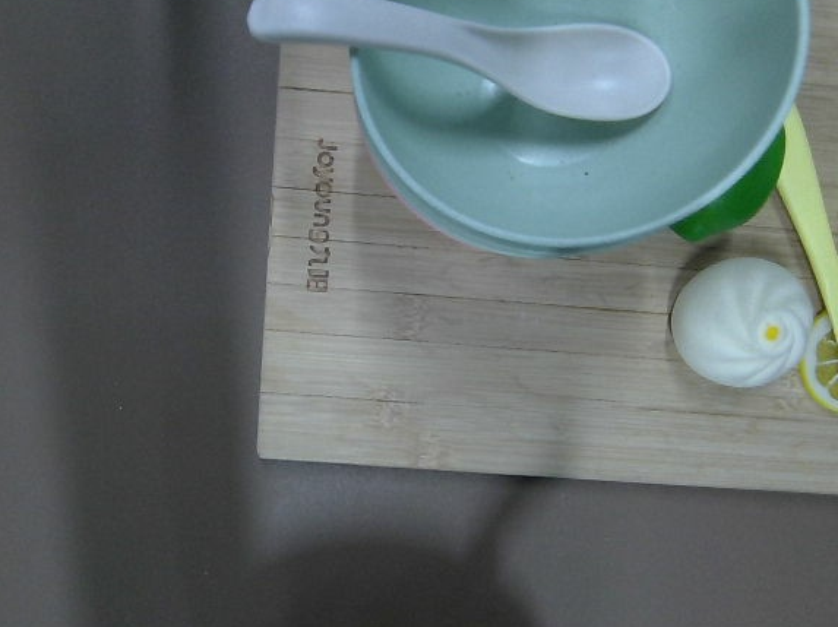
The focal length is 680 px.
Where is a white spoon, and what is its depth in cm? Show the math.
Position in the image: (579, 70)
Edge pixels: (249, 28), (670, 81)
Apparent span = sqrt((670 - 249)^2 + (81 - 28)^2) = 424 px
Actual span: about 15.0 cm
Distance from the camera = focal length * actual span / apparent span = 680 * 15.0 / 424 = 24.1 cm
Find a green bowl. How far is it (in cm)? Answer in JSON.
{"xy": [508, 177], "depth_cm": 25.5}
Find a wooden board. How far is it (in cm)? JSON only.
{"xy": [443, 355], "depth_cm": 32.5}
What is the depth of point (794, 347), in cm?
29.2
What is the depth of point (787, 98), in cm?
19.5
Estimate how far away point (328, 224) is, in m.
0.315
